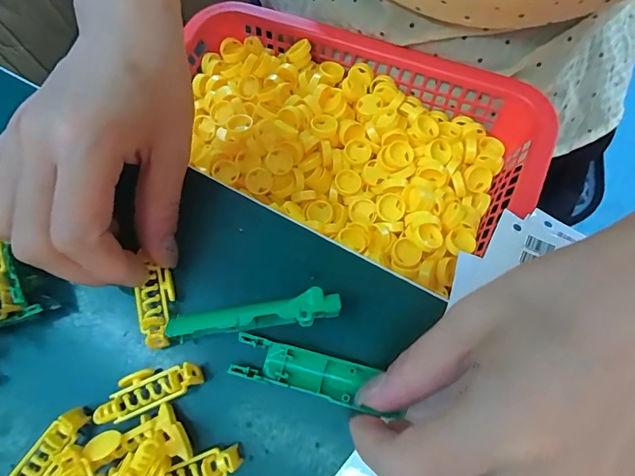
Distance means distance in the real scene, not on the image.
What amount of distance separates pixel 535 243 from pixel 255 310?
15.7 cm

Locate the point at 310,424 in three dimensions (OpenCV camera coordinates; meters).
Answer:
(-0.003, 0.085, 0.195)

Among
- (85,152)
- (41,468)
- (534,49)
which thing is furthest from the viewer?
(534,49)

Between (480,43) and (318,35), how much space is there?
0.118 meters

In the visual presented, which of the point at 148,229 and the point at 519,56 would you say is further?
the point at 519,56

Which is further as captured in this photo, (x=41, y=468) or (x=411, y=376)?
(x=41, y=468)

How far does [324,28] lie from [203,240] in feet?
0.676

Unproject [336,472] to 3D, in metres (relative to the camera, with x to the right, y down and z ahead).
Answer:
(0.008, 0.103, 0.189)

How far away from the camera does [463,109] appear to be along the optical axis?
0.321 m

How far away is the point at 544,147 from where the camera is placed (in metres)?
0.275

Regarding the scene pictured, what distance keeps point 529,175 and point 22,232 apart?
27.4 centimetres

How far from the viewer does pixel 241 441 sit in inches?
7.62

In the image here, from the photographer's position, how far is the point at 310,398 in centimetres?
19.8

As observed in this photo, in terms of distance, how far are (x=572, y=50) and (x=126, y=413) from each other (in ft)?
1.137

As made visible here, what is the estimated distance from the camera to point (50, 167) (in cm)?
16.3

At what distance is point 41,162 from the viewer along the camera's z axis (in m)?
0.164

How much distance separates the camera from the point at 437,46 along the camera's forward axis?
0.997 feet

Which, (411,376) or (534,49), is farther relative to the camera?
(534,49)

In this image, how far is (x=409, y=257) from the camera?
280mm

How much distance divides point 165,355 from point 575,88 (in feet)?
1.126

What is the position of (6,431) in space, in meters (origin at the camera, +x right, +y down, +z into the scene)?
(-0.143, 0.089, 0.196)

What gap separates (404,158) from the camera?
0.309m

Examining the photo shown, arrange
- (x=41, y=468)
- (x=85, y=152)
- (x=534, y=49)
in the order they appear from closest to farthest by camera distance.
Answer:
(x=85, y=152) < (x=41, y=468) < (x=534, y=49)
